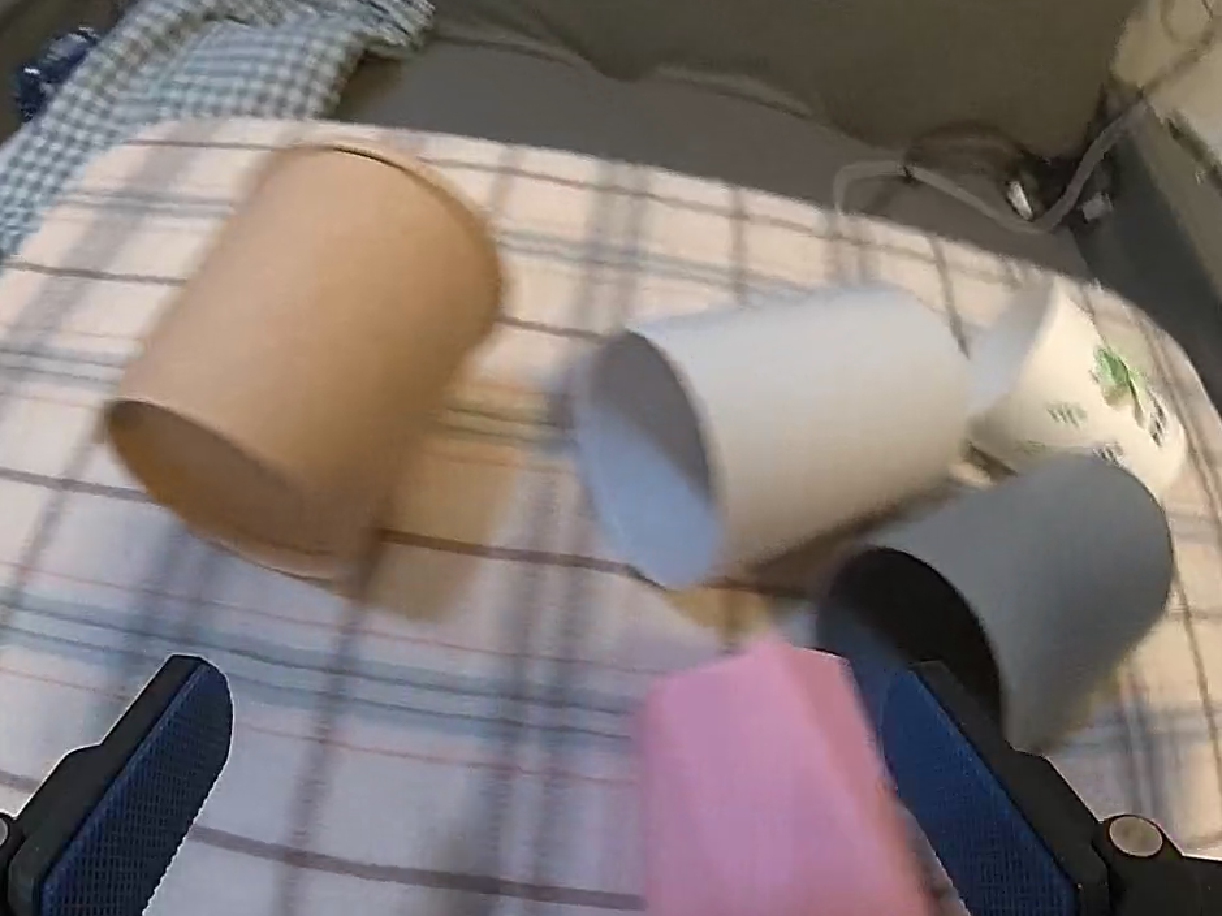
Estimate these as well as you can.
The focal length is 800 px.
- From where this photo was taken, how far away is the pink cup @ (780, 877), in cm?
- Around 13.0 cm.
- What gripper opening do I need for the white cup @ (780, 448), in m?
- Around 0.067 m, I'd say.
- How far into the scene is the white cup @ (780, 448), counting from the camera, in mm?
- Its depth is about 183 mm.
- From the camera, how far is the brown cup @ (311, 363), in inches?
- Approximately 6.6 in.
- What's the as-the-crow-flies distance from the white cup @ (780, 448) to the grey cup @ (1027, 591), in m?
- It comes to 0.069 m.
